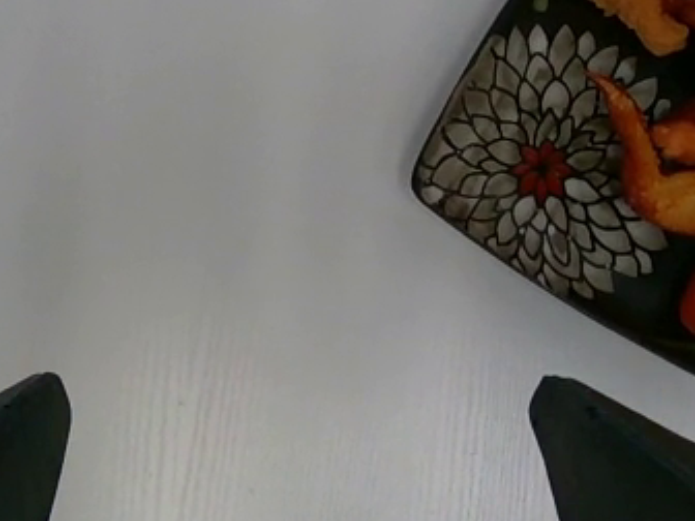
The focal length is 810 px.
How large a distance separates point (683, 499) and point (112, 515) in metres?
0.360

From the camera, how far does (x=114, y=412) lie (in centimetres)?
40.4

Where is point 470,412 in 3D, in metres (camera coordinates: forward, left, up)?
(0.402, -0.061, -0.076)

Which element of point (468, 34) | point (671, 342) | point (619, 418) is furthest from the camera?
point (468, 34)

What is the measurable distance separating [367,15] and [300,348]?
0.173 meters

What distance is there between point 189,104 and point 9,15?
4.24 inches

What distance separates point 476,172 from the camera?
0.396 metres

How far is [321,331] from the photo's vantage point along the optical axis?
406mm

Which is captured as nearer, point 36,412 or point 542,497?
point 36,412

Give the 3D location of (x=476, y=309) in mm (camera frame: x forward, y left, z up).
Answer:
(405, -64, -25)

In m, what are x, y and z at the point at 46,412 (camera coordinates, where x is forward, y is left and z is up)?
(0.135, 0.052, -0.026)

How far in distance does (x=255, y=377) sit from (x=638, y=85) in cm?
23.8

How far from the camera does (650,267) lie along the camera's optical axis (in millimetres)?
396

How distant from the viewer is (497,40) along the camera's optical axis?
0.393 metres

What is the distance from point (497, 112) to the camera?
1.308 ft

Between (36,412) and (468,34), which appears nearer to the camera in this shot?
(36,412)

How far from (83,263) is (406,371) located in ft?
0.570

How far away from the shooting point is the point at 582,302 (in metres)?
0.383

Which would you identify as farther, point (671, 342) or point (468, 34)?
point (468, 34)

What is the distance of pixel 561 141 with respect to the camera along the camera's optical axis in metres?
0.402

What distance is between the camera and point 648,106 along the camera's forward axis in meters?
0.403

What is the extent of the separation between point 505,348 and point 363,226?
9.4 cm

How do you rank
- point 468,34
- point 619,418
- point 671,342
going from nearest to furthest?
point 619,418
point 671,342
point 468,34
